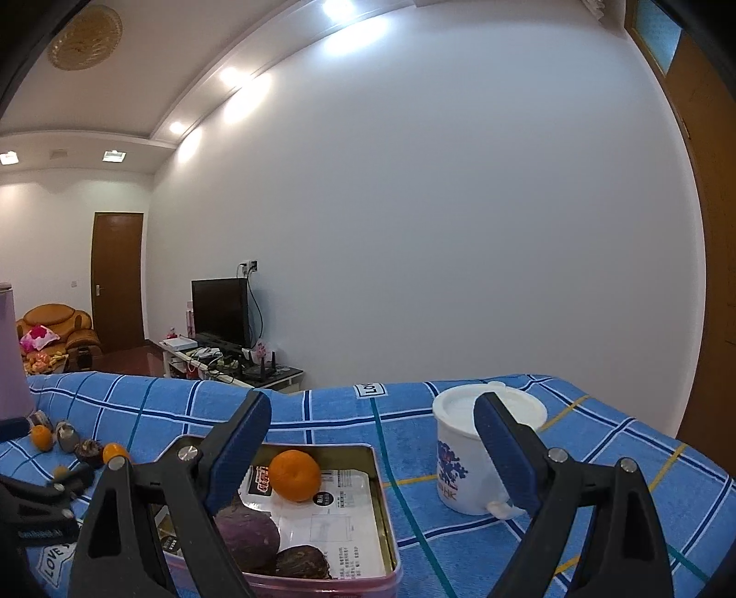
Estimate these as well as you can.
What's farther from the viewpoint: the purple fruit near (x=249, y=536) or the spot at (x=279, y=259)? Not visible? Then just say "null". The spot at (x=279, y=259)
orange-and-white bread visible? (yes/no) No
